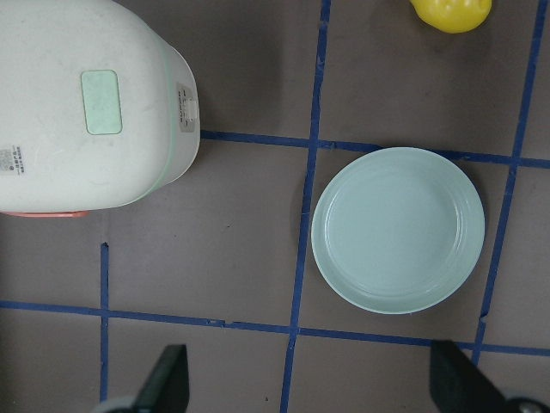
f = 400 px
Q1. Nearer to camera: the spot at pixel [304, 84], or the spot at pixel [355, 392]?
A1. spot at pixel [304, 84]

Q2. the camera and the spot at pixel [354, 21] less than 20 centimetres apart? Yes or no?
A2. no

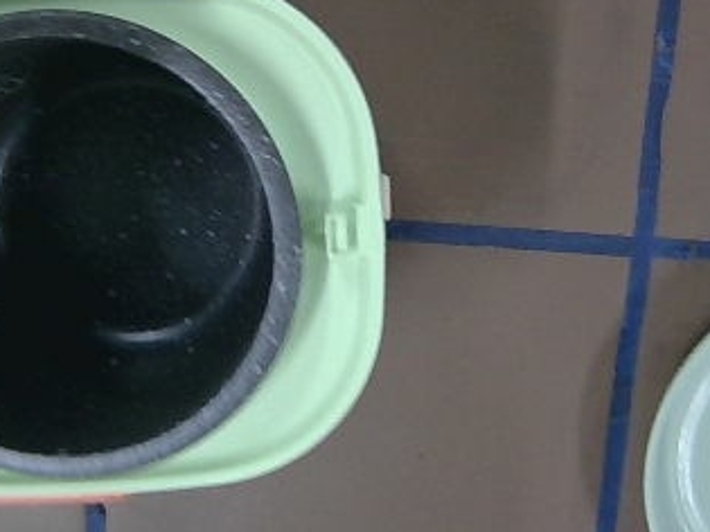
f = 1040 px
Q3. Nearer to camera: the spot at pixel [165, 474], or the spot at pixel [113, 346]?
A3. spot at pixel [165, 474]

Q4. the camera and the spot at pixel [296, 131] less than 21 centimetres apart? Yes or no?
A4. no

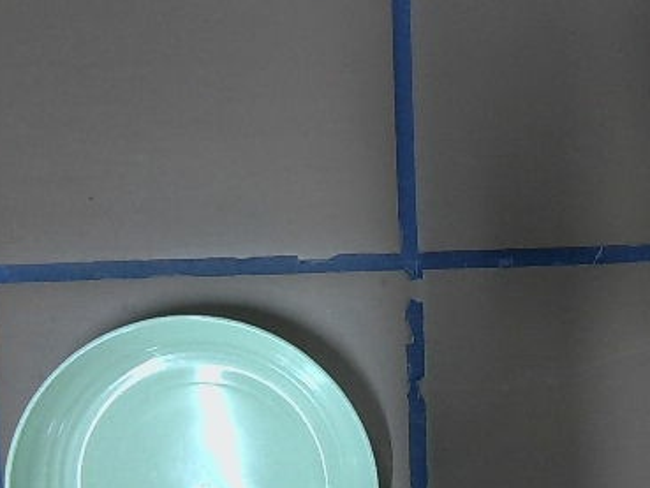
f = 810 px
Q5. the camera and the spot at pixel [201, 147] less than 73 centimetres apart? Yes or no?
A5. yes

